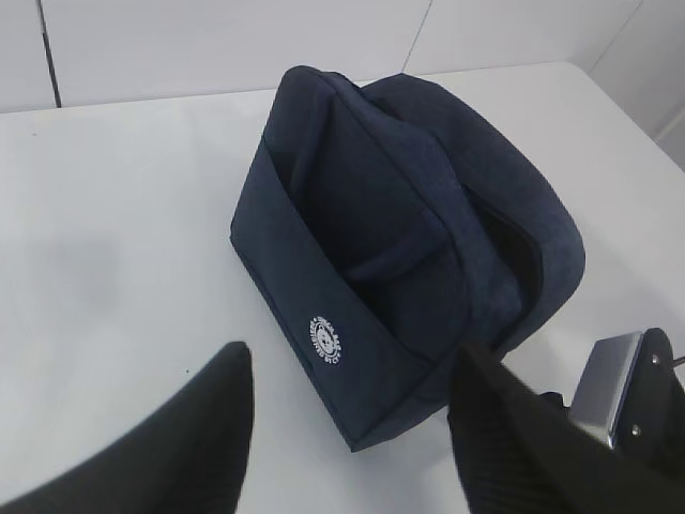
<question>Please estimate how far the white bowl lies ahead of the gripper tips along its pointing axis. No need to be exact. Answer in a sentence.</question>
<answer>I don't see the white bowl anywhere in the frame.</answer>
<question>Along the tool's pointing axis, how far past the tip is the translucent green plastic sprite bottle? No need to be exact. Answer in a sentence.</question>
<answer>I don't see any translucent green plastic sprite bottle in this image.</answer>
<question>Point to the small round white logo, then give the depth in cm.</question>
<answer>[326, 343], 36 centimetres</answer>
